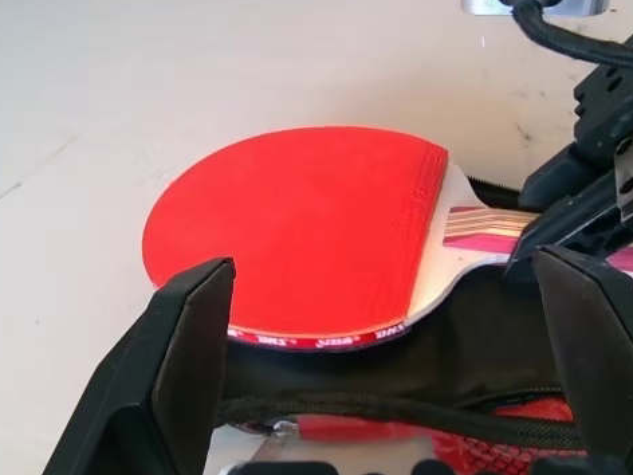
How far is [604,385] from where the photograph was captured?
8.3 cm

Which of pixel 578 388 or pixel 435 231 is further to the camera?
pixel 435 231

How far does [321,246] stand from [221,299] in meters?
0.123

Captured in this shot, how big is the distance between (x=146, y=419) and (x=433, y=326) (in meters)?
0.172

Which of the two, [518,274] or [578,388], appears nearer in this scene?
[578,388]

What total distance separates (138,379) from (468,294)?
185mm

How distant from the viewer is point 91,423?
0.073 metres

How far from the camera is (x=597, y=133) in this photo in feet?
0.625

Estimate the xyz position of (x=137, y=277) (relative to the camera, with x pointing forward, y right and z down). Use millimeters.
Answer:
(316, -104, 23)

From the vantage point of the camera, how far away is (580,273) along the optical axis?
9.5cm

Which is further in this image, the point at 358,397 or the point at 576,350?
the point at 358,397

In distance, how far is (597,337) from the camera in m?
0.086

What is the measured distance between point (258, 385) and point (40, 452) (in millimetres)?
107

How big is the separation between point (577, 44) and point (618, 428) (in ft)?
0.370

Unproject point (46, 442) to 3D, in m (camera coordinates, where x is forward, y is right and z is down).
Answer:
(0.248, -0.125, 0.095)

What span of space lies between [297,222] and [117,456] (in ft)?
0.575

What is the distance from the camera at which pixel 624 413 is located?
3.00 inches

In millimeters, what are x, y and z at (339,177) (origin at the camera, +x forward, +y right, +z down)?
(261, 12, -29)

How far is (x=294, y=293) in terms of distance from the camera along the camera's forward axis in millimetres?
220

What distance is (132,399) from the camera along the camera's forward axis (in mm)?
76

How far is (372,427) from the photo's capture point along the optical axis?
0.199 m
